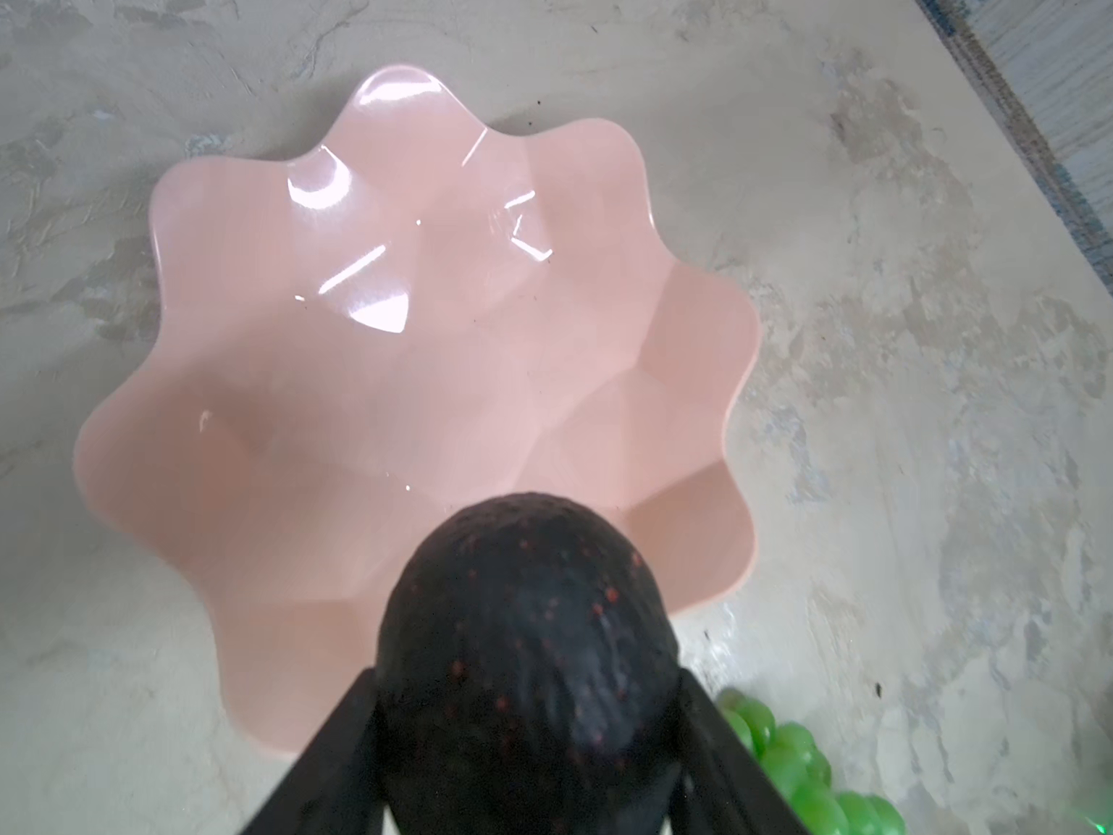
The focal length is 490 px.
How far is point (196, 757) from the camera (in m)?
0.197
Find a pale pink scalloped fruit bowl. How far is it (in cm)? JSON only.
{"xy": [442, 333], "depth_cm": 24.4}
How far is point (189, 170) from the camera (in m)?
0.175
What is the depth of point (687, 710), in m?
0.072
